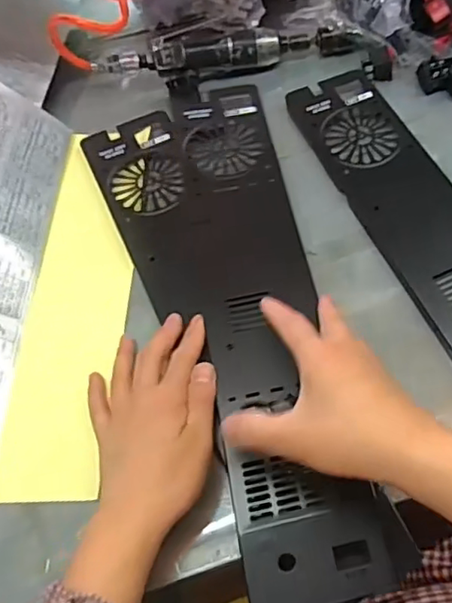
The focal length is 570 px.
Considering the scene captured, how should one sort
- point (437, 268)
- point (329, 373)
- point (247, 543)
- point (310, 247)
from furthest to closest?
point (310, 247) → point (437, 268) → point (247, 543) → point (329, 373)

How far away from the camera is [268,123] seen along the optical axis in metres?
0.600

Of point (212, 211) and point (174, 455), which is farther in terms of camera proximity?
point (212, 211)

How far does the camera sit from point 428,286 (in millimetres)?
474

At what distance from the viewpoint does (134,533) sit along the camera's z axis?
0.365 metres

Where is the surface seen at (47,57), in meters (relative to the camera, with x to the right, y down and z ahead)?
(-0.195, -0.271, 0.656)

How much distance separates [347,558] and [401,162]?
1.205 feet

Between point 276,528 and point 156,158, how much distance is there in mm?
381

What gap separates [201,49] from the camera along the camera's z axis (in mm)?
626

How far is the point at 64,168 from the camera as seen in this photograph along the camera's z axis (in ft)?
1.992

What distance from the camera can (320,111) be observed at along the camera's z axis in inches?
23.40

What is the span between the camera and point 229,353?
45.0 cm

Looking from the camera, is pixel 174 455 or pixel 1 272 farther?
pixel 1 272

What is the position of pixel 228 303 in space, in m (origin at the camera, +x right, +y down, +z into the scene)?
(0.004, 0.001, 0.478)

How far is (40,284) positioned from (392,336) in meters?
0.319

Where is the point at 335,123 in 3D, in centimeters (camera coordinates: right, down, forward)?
(11.7, -18.8, 58.4)

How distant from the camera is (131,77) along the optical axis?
832 millimetres

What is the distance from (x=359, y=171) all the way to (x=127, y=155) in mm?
239

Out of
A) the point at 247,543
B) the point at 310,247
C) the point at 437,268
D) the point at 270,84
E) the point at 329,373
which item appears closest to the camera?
the point at 329,373

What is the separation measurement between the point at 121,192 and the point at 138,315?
14.0 cm

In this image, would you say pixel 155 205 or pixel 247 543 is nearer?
pixel 247 543

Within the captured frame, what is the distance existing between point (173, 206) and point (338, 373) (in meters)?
0.280

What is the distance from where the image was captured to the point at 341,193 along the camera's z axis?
0.544 m
